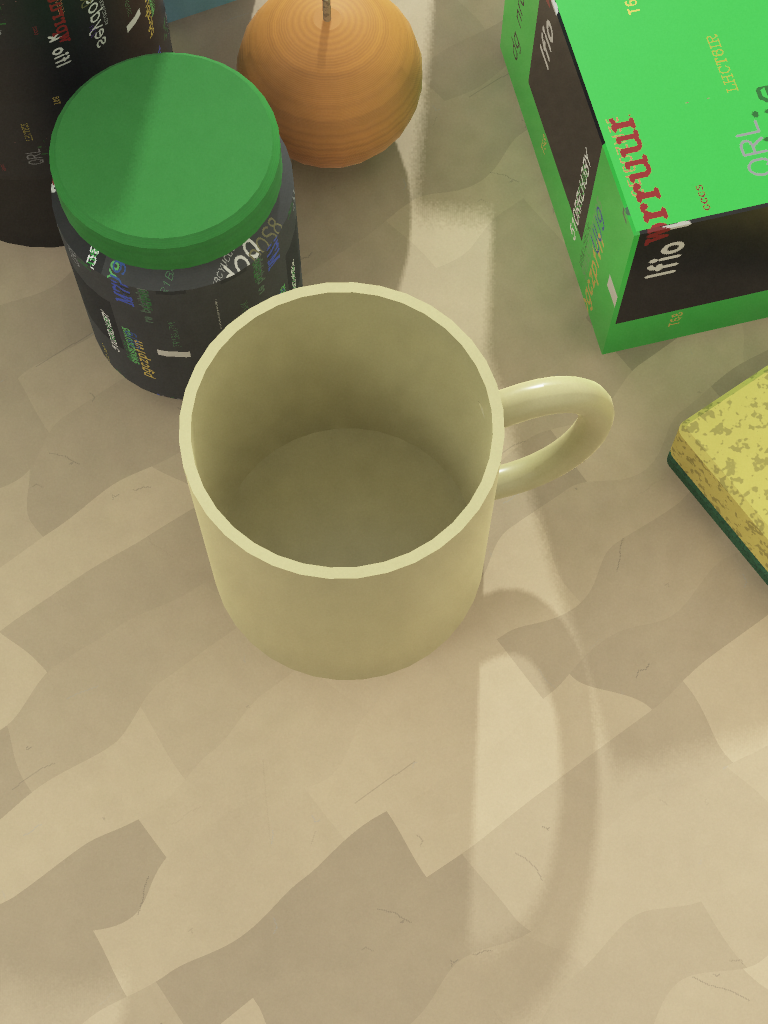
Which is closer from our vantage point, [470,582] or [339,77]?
[470,582]

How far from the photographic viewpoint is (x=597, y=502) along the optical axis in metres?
0.516

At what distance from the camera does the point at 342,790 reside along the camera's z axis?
0.483 metres

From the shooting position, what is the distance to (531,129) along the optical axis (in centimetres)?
55.9

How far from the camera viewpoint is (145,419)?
52.6cm

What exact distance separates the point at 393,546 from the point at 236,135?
0.430 feet

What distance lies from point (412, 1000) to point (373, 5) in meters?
0.297

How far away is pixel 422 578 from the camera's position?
1.403ft

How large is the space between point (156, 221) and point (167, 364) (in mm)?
66

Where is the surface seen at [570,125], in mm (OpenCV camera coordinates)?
(56, -117, 507)

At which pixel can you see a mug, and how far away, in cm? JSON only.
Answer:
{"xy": [359, 472], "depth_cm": 51.5}

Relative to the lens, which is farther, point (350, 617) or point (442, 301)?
point (442, 301)

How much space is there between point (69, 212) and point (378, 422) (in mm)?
117

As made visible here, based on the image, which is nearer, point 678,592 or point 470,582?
point 470,582

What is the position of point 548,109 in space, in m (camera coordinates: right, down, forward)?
(0.052, -0.127, 0.529)

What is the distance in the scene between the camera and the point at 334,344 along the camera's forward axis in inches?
18.41

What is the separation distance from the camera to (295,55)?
0.513 meters

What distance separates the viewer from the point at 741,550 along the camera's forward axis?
50.7 cm
